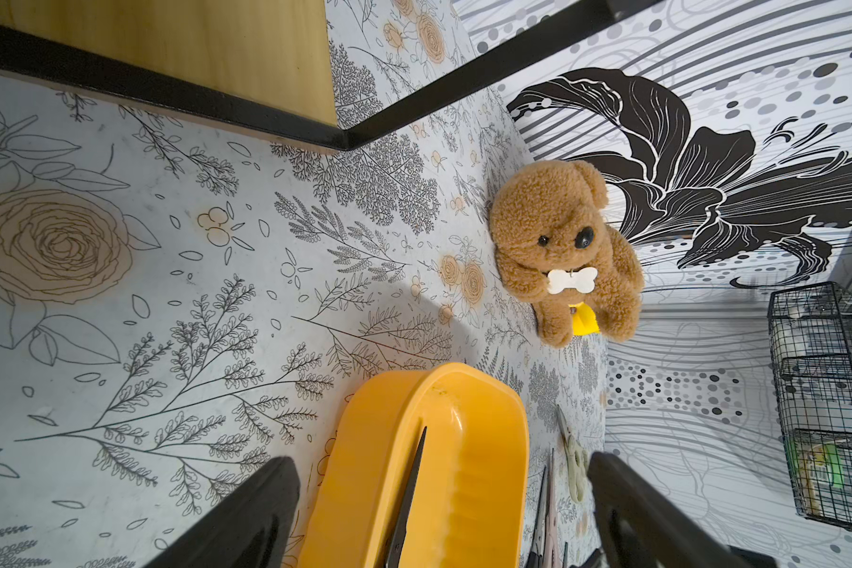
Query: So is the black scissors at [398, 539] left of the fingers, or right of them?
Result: Left.
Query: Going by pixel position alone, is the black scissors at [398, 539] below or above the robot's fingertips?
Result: Below.
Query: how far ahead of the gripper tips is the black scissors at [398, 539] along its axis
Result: About 2.4 in.
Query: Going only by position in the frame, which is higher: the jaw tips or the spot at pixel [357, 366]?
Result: The spot at pixel [357, 366].
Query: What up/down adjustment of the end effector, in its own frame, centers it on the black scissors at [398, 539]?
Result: Down: 6.2 in.
